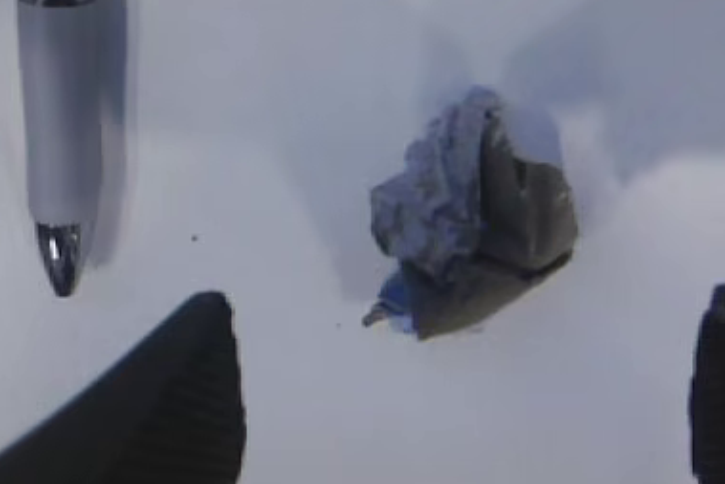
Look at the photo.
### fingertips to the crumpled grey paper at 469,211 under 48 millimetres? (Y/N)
Y

